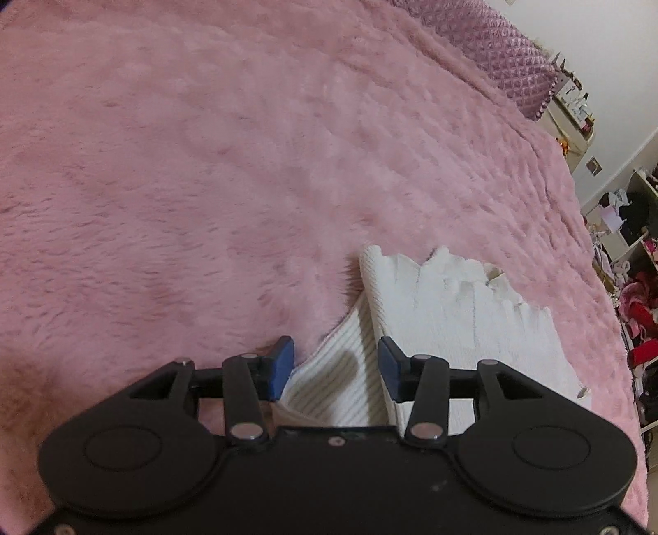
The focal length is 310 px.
What depth would a depth sensor at the camera report for the point at (x=228, y=47)?
(A) 26.9 inches (B) 15.0 inches
Answer: B
What's the length of the vector from the point at (x=381, y=255) to the point at (x=393, y=40)?
(A) 30.9 inches (B) 8.5 inches (C) 16.2 inches
Answer: A
Say the depth of the point at (x=341, y=436).
(A) 2.5 inches (B) 4.6 inches
Answer: A
Estimate the distance between the camera and the point at (x=393, y=40).
(A) 47.7 inches (B) 148.0 inches (C) 27.0 inches (D) 84.0 inches
Answer: C
